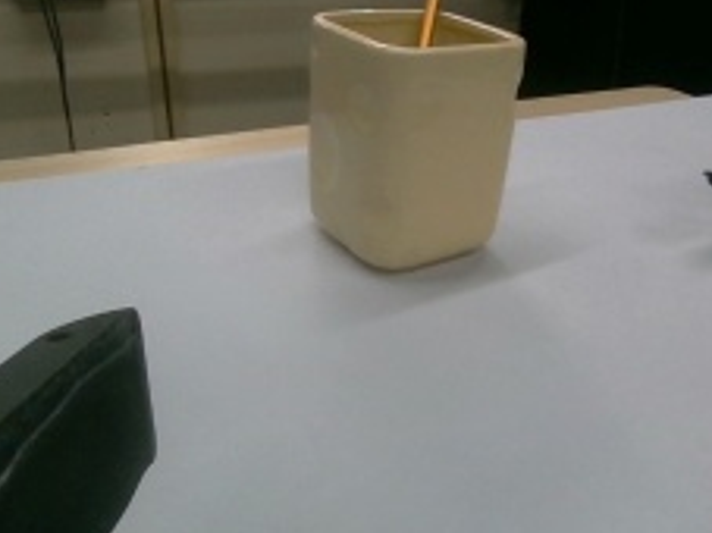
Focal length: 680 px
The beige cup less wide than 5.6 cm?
No

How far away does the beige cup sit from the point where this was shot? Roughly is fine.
29 cm

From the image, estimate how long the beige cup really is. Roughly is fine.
14 cm

